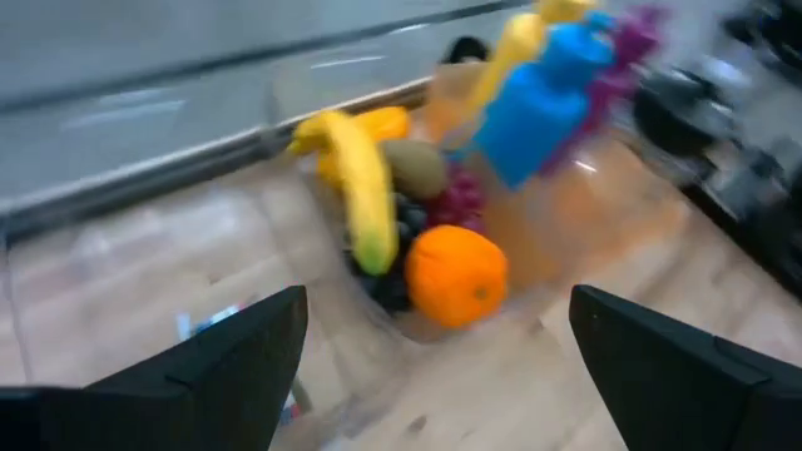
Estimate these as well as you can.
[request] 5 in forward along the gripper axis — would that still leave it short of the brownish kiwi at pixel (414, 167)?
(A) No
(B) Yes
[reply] (B)
